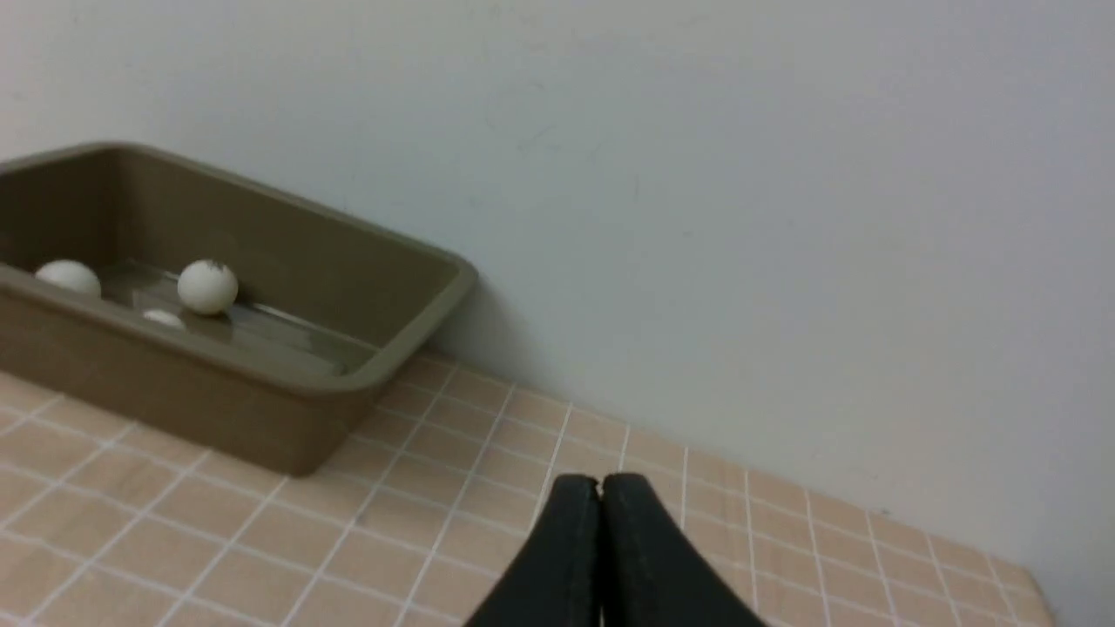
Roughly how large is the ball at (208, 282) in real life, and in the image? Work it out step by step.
Real size ≈ 4.0 cm
Edge pixels: (199, 312), (216, 261)
Apparent size = √((216 - 199)² + (312 - 261)²) = 54 px
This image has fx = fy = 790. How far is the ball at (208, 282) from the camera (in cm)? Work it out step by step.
Distance = focal length × real size / apparent size = 790 × 4.0 / 54 = 58.5 cm
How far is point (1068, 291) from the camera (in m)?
0.53
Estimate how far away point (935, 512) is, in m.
0.61
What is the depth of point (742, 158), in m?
0.54
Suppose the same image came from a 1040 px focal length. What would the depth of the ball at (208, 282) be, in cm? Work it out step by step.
Distance = focal length × real size / apparent size = 1040 × 4.0 / 54 = 77.0 cm
